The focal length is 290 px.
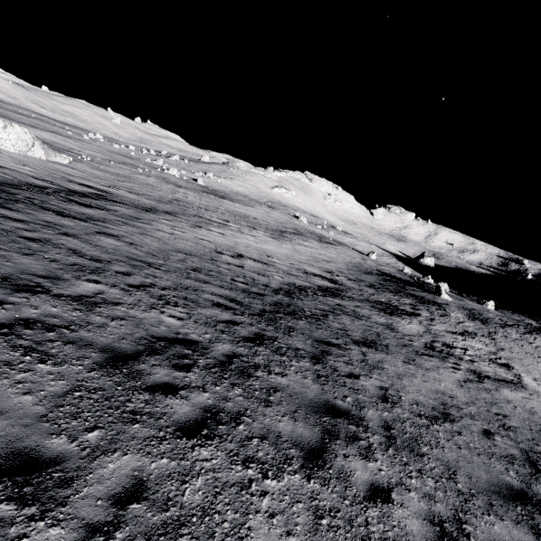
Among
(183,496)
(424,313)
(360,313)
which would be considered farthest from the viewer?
(424,313)

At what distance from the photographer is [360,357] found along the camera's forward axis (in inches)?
419

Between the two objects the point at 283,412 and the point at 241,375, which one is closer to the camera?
the point at 283,412

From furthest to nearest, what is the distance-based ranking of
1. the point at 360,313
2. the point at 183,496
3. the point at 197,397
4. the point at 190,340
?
the point at 360,313 → the point at 190,340 → the point at 197,397 → the point at 183,496

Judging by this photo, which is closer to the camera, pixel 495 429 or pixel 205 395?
pixel 205 395

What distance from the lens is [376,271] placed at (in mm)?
35725

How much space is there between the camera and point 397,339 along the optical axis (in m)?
14.8

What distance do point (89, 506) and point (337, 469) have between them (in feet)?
12.5

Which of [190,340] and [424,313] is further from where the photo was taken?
[424,313]

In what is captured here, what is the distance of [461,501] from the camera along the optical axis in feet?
18.2

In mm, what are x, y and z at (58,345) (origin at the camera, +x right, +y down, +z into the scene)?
(-4008, 1404, 5456)

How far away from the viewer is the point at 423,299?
1055 inches

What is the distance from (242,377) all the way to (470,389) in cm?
1044

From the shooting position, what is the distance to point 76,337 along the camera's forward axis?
19.2ft

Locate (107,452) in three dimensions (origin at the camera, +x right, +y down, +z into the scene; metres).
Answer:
(-2.16, 2.40, 3.84)

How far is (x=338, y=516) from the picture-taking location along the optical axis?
14.0ft

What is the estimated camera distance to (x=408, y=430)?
724 centimetres

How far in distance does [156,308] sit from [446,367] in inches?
510

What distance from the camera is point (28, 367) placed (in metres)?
4.68

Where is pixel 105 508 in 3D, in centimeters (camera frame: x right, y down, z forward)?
(-183, 264, 324)

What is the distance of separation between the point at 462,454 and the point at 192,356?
22.7ft

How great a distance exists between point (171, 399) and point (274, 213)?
56577 mm

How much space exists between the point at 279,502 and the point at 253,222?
34.0 metres
